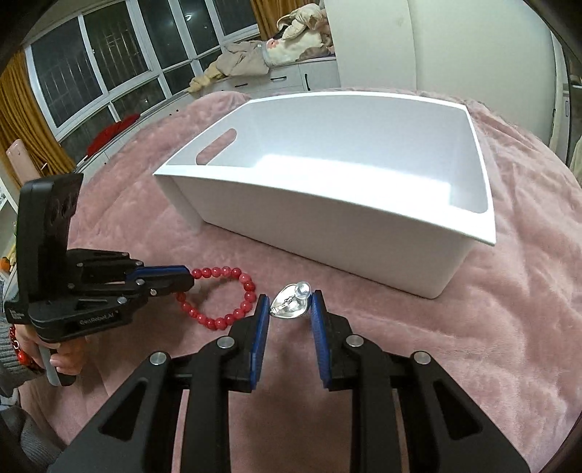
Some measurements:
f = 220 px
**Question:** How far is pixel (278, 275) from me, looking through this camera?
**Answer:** around 195 mm

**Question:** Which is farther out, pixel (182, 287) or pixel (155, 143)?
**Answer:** pixel (155, 143)

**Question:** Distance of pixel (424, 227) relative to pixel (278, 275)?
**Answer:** around 131 mm

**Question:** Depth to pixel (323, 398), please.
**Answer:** around 118 mm

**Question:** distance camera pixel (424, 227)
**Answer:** around 93 mm

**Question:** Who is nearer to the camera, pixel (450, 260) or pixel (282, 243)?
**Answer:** pixel (450, 260)

